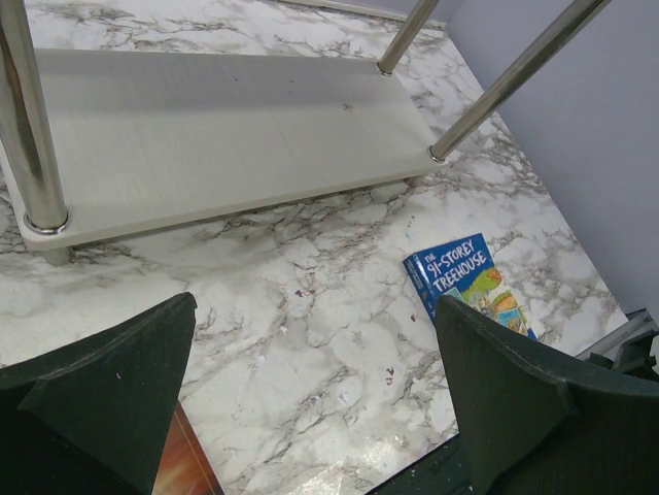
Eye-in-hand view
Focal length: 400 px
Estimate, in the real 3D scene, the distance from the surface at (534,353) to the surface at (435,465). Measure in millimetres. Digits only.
405

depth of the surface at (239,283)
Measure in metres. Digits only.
0.427

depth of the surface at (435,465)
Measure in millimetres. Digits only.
431

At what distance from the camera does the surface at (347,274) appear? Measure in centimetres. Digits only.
49.2

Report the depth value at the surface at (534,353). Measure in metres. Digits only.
0.089

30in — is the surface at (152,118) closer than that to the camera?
Yes

